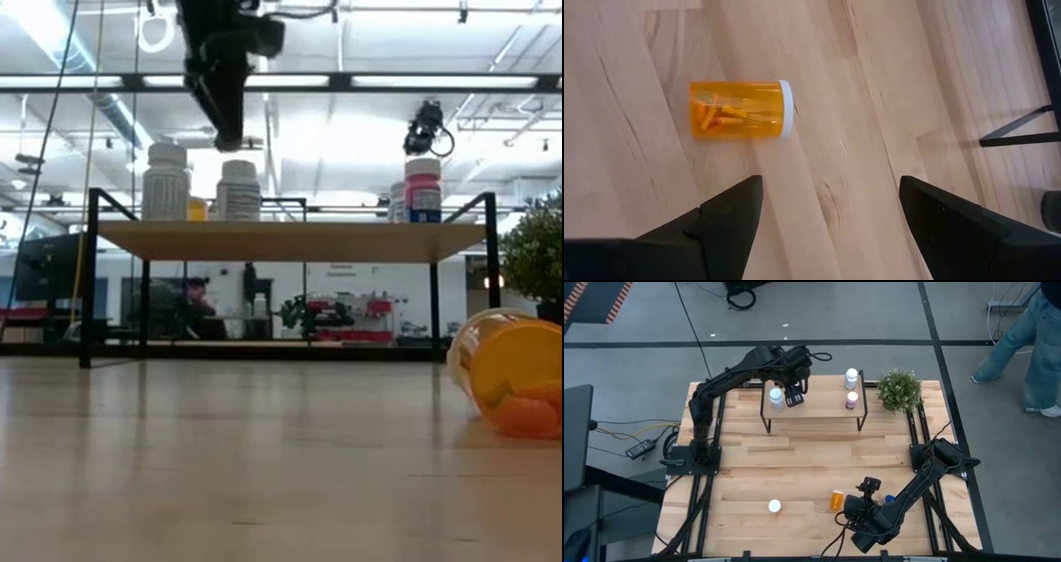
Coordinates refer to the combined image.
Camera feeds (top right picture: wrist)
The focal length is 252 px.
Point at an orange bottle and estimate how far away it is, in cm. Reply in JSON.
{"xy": [741, 110], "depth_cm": 17.7}
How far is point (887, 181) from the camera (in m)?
0.261
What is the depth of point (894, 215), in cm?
26.1
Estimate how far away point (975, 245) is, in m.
0.065
